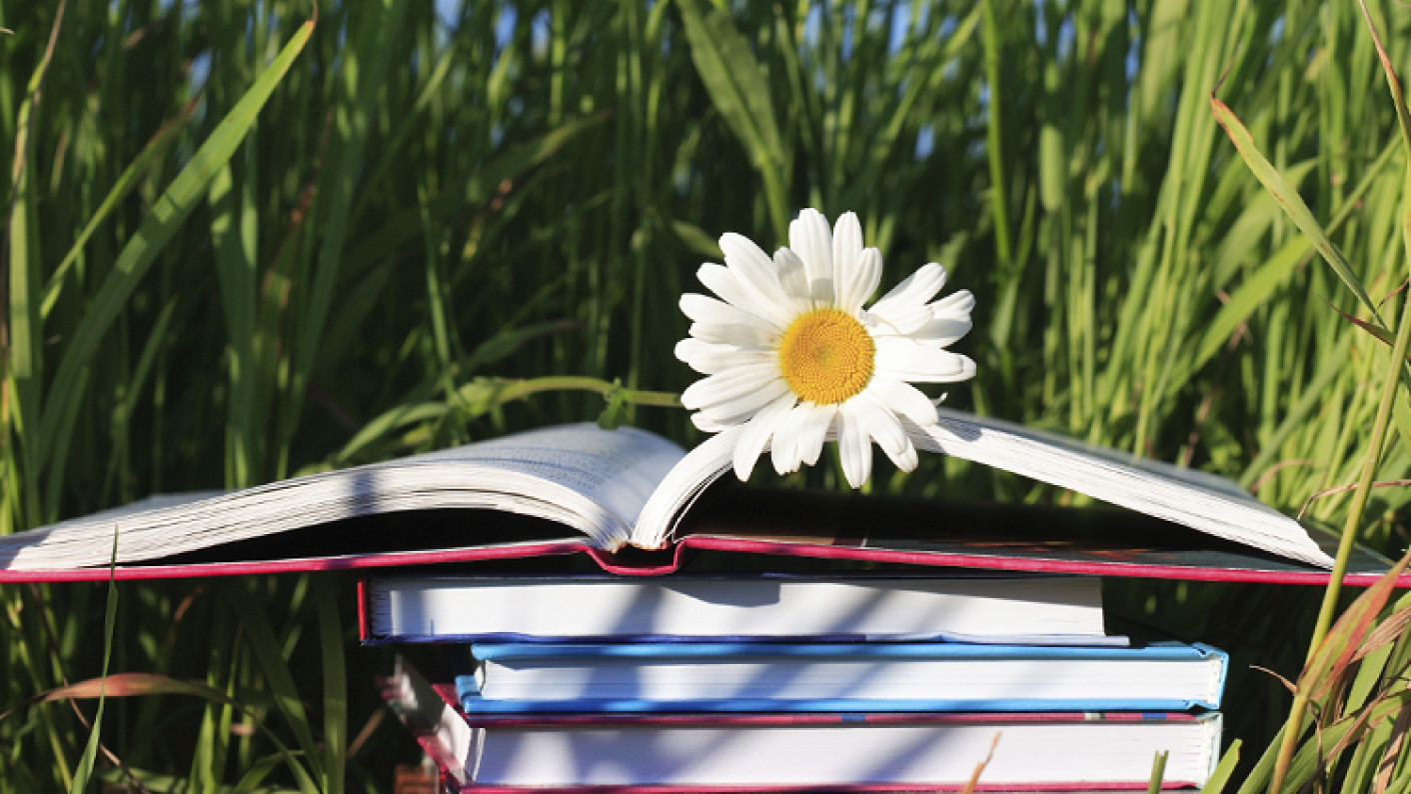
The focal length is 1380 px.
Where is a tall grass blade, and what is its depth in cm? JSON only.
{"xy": [154, 242], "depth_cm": 32.6}
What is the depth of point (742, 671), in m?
0.28
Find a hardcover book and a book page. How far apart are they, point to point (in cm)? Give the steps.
Hardcover book: pixel (805, 748), depth ≈ 28.1 cm
Book page: pixel (1037, 465), depth ≈ 26.8 cm
Offset across the image ≈ 7.3 cm
Depth offset = 28.1 − 26.8 = 1.3 cm
Distance = √(offset across the image² + depth offset²) = √(7.3² + 1.3²) = 7.4 cm
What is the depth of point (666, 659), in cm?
27.9
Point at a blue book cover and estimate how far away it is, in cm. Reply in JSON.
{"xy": [834, 677], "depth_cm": 28.2}
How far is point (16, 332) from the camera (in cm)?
31.7
